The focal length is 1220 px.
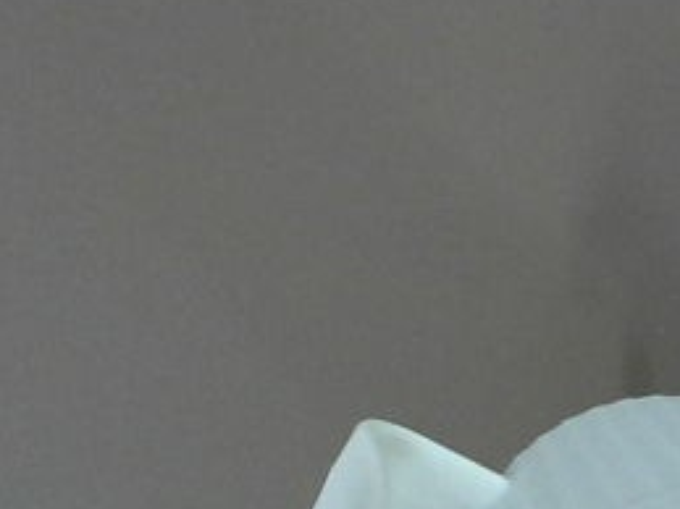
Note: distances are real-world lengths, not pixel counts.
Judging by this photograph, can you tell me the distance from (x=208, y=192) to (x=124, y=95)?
0.029 m

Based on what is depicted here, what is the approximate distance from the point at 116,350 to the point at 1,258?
34 millimetres

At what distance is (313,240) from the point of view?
0.284 meters

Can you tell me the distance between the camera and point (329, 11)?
10.81 inches

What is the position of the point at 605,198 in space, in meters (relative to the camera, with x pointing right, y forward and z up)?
(0.061, 0.276, 0.013)

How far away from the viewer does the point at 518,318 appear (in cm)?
28.3

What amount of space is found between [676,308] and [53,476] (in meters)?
0.153

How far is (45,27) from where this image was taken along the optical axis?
281 millimetres

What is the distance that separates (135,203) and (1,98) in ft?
0.128

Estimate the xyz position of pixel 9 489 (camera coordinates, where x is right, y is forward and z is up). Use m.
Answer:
(-0.079, 0.301, -0.056)

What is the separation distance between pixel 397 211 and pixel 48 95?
85mm

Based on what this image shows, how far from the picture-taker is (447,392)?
28.8cm

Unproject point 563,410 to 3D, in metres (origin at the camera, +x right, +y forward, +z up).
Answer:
(0.052, 0.287, -0.037)

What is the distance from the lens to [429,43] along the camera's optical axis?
10.78 inches

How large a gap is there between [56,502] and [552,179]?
0.141 metres

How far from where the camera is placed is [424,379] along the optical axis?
28.8 cm

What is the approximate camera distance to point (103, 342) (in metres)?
0.293

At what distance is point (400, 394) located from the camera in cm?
28.9
